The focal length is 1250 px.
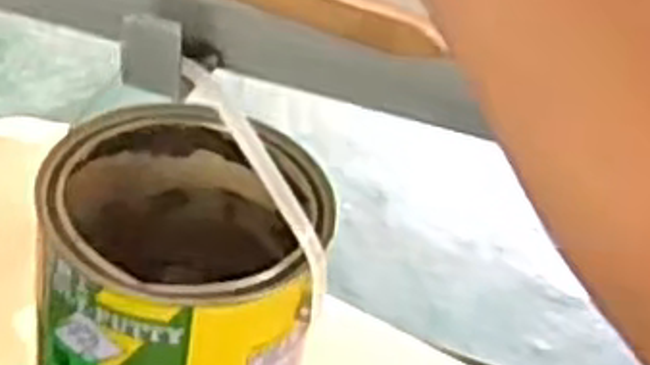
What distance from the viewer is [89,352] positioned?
2.142 feet

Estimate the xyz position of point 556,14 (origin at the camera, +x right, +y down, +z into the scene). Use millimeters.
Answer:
(71, -52, 389)

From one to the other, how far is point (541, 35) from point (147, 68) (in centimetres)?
26.6

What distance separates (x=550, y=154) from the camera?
39.6 centimetres

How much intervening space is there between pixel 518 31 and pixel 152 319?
288mm

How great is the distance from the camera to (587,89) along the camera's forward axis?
0.387 meters

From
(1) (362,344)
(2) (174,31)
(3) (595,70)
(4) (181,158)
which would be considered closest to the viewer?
(3) (595,70)

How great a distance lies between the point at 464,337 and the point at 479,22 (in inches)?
42.82

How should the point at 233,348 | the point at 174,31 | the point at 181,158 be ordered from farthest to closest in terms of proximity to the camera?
the point at 181,158
the point at 233,348
the point at 174,31

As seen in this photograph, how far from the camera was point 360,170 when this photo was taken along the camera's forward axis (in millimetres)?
1708

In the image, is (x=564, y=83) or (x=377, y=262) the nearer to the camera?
(x=564, y=83)

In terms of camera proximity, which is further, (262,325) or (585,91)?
(262,325)

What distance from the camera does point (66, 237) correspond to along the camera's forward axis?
2.094 ft

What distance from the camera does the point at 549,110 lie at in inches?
15.54

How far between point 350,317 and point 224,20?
0.588m

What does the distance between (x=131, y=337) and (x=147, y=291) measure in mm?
28

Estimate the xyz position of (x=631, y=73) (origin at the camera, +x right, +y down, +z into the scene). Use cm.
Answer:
(9.2, -3.3, 37.9)

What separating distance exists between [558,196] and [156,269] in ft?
1.356

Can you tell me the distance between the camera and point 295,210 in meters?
0.653

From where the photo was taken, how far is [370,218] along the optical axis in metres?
1.619

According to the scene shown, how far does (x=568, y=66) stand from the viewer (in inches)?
15.33

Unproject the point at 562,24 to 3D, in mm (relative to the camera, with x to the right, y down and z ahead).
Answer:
(73, -49, 388)
